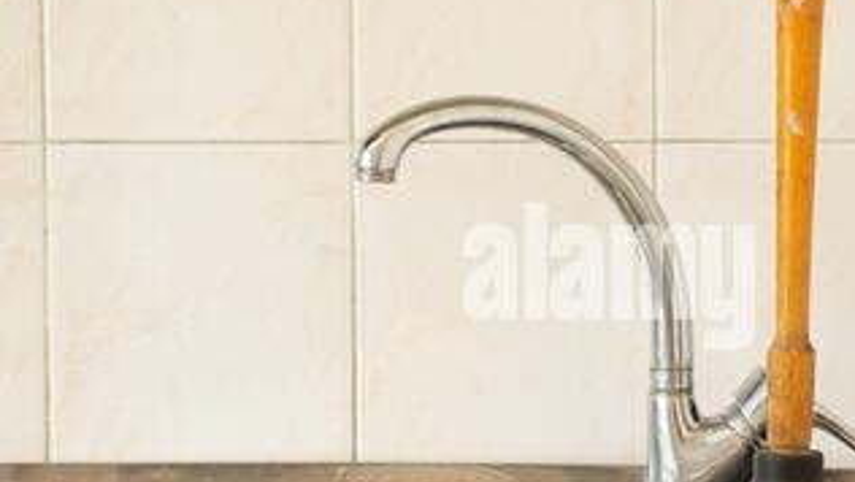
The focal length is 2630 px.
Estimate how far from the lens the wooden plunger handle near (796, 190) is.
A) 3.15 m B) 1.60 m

B)

